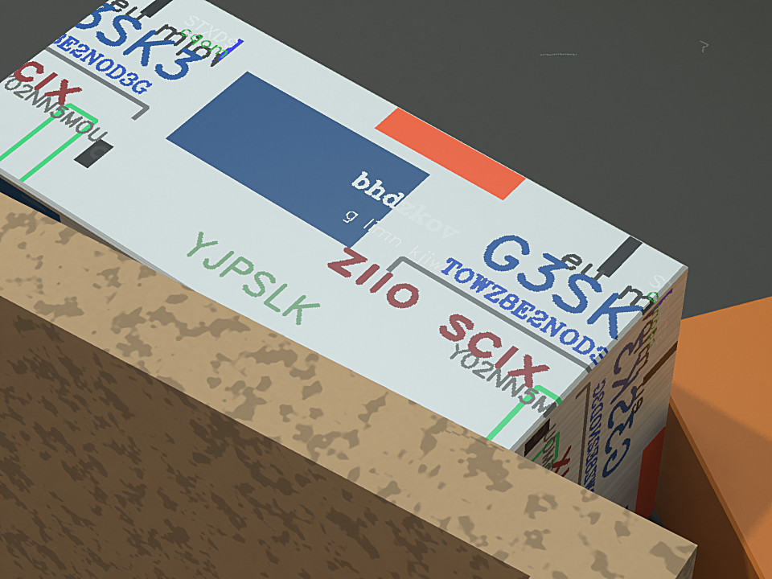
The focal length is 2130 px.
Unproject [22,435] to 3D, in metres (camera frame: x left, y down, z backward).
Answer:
(0.046, 0.019, -0.271)

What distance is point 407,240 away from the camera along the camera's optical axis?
1.425 ft

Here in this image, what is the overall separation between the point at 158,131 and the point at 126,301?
212 mm

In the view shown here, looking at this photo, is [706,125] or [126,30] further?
[706,125]

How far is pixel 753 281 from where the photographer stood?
0.542 meters

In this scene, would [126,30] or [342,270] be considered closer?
[342,270]

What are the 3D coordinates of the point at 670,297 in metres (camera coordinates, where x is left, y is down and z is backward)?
(-0.057, 0.002, -0.430)

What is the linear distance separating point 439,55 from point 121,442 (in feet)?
1.167

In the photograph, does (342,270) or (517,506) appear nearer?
(517,506)

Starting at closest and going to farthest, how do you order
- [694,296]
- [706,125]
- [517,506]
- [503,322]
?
[517,506], [503,322], [694,296], [706,125]

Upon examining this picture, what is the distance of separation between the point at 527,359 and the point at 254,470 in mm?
177

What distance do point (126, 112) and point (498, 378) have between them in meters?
0.107

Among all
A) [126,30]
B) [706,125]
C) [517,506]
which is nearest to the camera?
[517,506]

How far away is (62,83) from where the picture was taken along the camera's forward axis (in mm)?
466

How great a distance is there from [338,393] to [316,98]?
0.230m

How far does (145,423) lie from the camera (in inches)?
9.80

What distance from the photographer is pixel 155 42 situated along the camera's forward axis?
47.4 cm

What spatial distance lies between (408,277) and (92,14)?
4.19 inches

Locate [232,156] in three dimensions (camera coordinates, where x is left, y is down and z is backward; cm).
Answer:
(3.3, -2.8, -45.1)

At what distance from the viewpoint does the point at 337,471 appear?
0.759ft

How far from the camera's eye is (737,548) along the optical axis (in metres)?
0.445

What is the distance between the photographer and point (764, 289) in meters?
0.540

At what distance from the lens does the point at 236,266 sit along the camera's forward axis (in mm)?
430
